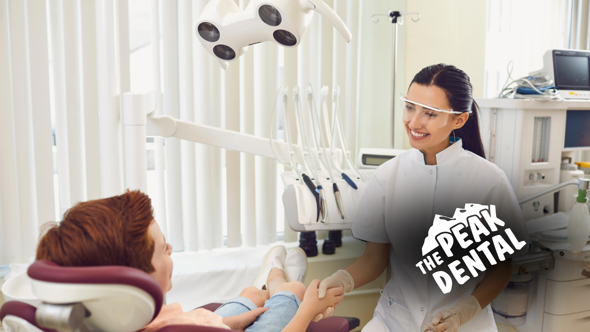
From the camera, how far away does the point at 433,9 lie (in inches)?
78.1

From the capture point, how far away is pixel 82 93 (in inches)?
70.6

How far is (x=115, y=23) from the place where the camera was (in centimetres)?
178

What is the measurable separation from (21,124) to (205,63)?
861mm

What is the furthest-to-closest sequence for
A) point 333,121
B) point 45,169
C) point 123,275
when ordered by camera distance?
point 45,169 → point 333,121 → point 123,275

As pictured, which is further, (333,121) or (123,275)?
(333,121)

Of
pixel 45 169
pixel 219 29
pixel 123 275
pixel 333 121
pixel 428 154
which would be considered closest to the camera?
pixel 123 275

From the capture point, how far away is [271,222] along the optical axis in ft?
7.05

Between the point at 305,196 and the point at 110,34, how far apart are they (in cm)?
118

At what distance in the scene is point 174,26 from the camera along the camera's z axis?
185 cm

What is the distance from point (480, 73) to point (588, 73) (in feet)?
1.59

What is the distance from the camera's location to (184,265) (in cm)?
190

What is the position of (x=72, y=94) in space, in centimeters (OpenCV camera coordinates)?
(-102, -33, 175)

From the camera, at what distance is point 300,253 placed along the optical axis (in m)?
1.36

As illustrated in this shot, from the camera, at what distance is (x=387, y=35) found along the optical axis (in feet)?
6.79

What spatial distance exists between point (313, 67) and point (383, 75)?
1.31 feet

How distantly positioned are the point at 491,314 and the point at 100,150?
1.74m

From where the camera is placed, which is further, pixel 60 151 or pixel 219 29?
pixel 60 151

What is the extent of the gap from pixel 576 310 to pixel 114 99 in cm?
207

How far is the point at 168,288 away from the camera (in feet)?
2.51

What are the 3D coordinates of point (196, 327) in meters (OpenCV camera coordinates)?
(-0.17, 0.27, 0.65)

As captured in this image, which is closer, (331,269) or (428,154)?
(428,154)

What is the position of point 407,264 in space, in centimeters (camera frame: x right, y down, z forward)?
(33, 29, 114)
